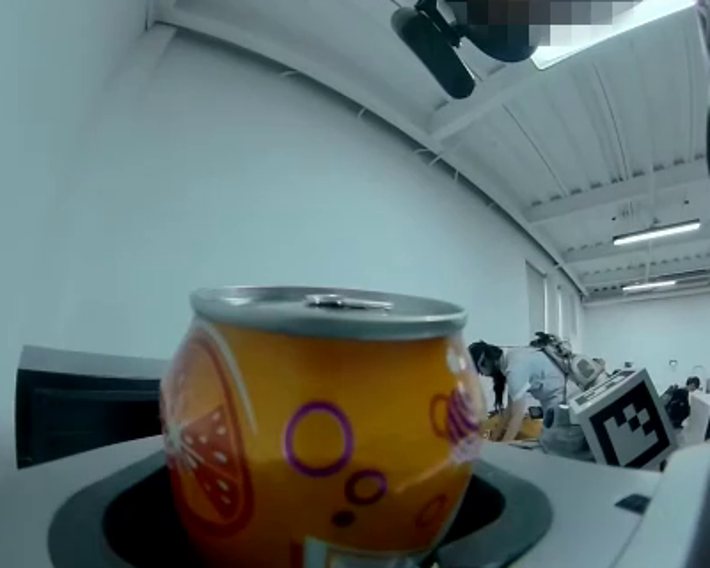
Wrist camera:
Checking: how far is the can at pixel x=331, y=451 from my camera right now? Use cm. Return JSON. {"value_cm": 5.4}
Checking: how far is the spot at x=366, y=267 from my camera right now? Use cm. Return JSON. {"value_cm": 157.3}
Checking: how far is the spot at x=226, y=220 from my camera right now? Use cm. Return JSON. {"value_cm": 110.8}
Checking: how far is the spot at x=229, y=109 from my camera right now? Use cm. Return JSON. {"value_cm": 117.6}
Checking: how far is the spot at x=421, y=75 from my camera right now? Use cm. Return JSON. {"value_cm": 156.5}
